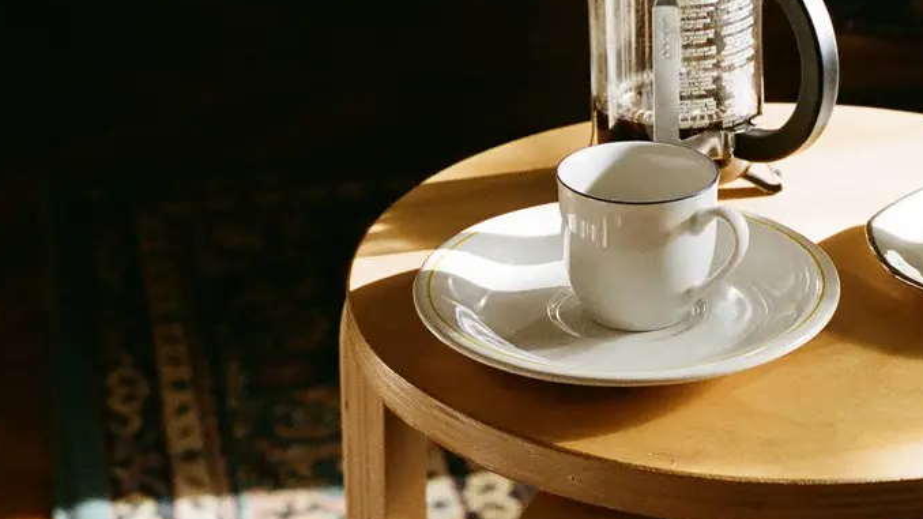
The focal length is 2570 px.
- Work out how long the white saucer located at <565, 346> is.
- 162 millimeters
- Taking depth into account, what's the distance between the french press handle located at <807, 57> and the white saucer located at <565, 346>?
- 188 millimeters
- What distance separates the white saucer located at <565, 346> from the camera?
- 970 millimeters
